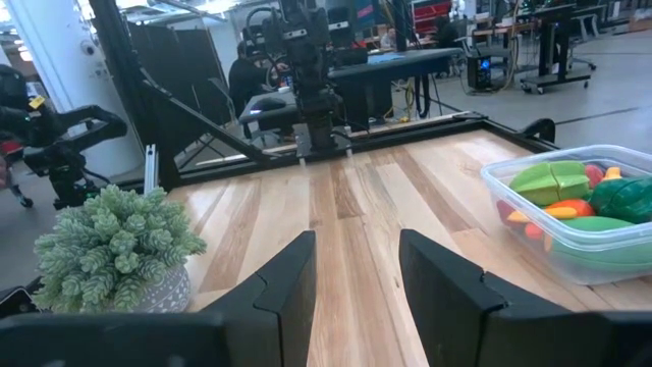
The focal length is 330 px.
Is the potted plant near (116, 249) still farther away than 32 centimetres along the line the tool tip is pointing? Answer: Nope
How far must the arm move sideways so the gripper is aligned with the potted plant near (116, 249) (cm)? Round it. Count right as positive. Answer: -19
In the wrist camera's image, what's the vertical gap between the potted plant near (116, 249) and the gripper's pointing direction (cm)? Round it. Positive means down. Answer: 9
